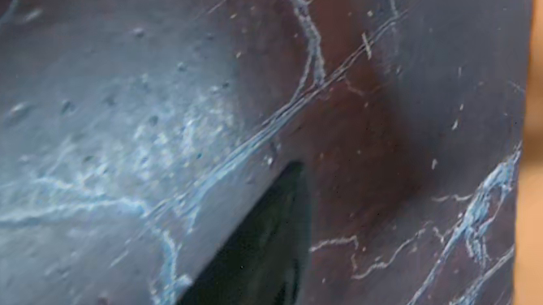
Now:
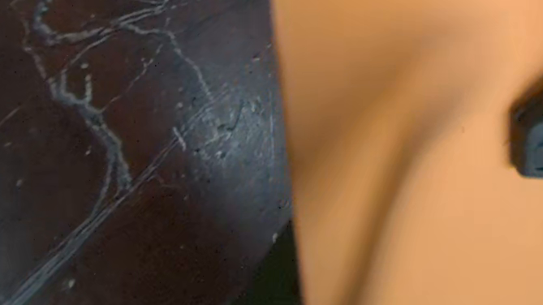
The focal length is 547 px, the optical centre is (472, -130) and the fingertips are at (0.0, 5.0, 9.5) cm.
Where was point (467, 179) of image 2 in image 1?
out of view
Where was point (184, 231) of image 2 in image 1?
[362, 137]
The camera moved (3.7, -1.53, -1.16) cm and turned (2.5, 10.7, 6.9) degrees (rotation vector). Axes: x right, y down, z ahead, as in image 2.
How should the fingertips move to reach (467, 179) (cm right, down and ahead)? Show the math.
Same point in image 1: out of view, so can't triangulate
Estimated depth ≈ 11.1 cm
Right of the camera ≈ -0.1 cm
Down from the camera ≈ 5.9 cm
From the fingertips = (right, down, depth) - fingertips = (-0.1, 5.9, 11.1) - (0.0, 5.0, 9.5) = (-0.1, 0.9, 1.6) cm
If I closed now, would that point be between the fingertips? maybe
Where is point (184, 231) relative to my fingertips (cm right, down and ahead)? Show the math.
Same point in image 1: (362, 137)
Lens distortion: small
Without the rotation = (362, 137) rotated by (-2.5, -10.7, -6.9) degrees = (284, 201)
Parallax in x = 284 - 184 = 100 px
Pixels from centre = 284 - 472 = -188 px
Depth = (focal length × move right - pixels from centre × move ahead) / parallax = (547 × 3.7 - (-188) × (-1.16)) / 100 = (2023.9 - 218.08) / 100 = 1805.82 / 100 = 18.1 cm
Right of the camera ≈ -9.6 cm
Down from the camera ≈ 11.3 cm
From the fingertips = (right, down, depth) - fingertips = (-9.6, 11.3, 18.1) - (0.0, 5.0, 9.5) = (-9.6, 6.3, 8.6) cm
If I closed now, would that point be between the fingertips? no
